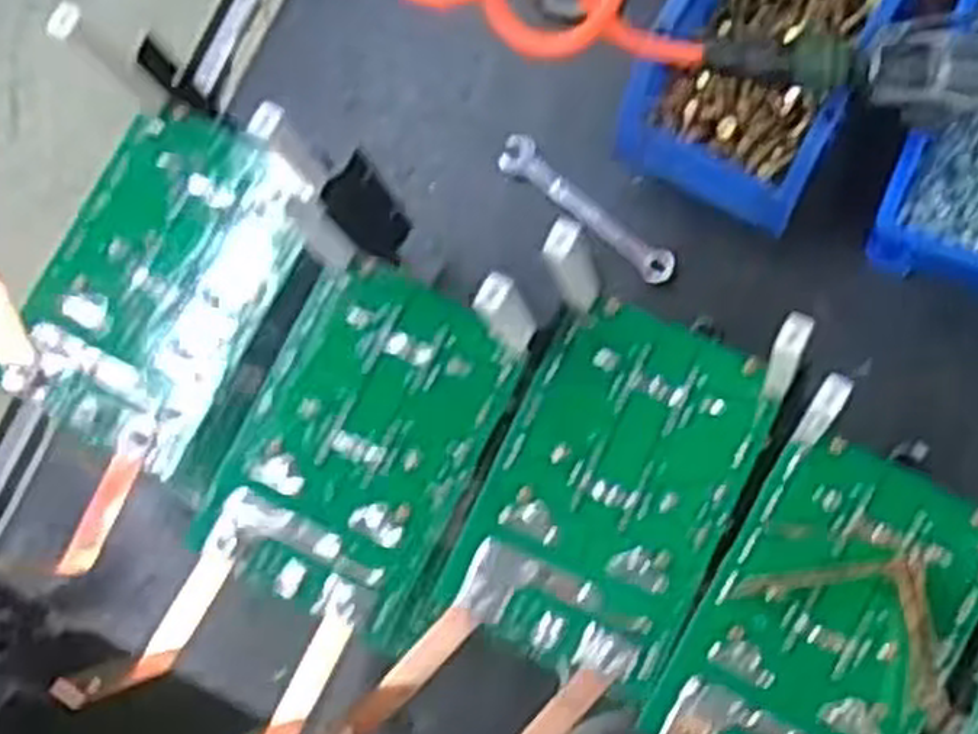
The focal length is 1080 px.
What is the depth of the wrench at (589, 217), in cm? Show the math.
Edges: (503, 146), (673, 275)
Actual span across the line of sight: about 12.9 cm
Span in pixels = sqrt((673 - 503)^2 + (275 - 146)^2) = 213 px
Distance from the camera = focal length * actual span / span in pixels = 1080 * 12.9 / 213 = 65.4 cm
